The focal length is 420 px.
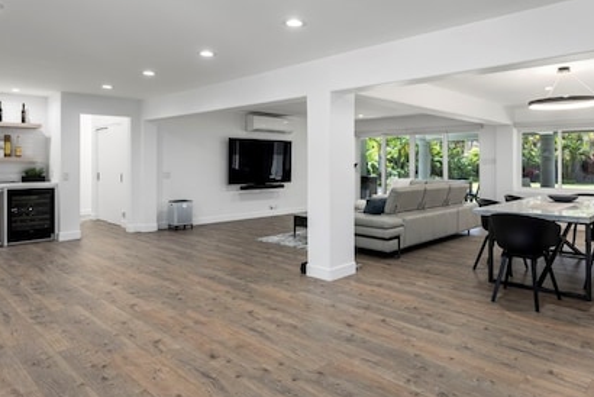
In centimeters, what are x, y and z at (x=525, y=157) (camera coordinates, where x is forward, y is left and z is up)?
(837, -485, 88)

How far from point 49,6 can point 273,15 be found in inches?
63.8

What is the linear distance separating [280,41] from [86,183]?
8.17 metres

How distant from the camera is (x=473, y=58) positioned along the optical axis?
10.5 feet

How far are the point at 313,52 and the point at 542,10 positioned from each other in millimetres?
2234

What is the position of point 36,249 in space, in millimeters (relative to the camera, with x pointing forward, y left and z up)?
(6791, 3755, -703)

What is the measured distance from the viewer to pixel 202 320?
12.0ft

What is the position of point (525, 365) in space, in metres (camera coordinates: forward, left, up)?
(2.65, -1.47, -1.06)

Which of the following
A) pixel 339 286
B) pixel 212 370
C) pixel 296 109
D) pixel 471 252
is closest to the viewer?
pixel 212 370

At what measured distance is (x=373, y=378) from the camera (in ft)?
8.58

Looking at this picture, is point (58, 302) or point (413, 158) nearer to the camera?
point (58, 302)

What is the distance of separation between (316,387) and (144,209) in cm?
645

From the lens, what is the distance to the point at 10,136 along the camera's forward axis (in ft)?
24.6

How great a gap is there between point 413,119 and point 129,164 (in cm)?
608

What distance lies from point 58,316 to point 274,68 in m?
3.32

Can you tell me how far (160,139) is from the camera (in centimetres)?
836

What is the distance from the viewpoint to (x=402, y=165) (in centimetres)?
1050

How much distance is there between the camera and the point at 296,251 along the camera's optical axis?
6213 millimetres

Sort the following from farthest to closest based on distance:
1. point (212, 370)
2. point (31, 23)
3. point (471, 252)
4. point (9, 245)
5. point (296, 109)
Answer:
point (296, 109) > point (9, 245) > point (471, 252) > point (31, 23) > point (212, 370)

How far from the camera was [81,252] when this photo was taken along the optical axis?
650cm

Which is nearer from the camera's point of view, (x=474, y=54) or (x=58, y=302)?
(x=474, y=54)

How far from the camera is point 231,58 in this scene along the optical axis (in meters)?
4.66
